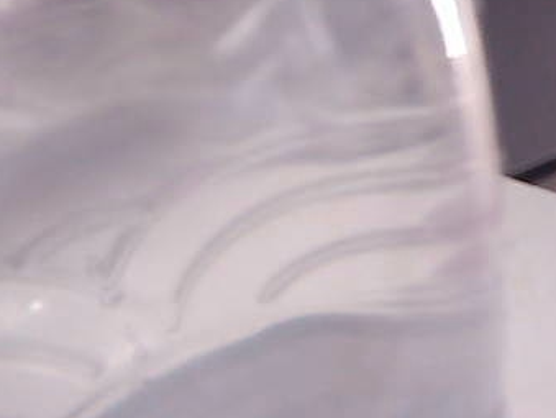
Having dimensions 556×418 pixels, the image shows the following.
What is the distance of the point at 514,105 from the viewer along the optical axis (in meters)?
1.786

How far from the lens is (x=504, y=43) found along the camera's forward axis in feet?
5.513

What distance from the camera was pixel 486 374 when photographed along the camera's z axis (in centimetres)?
26.5

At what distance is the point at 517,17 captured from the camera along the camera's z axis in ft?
5.467

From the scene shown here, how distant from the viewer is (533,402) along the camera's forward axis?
0.838 ft

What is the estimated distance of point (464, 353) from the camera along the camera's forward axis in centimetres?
27.1
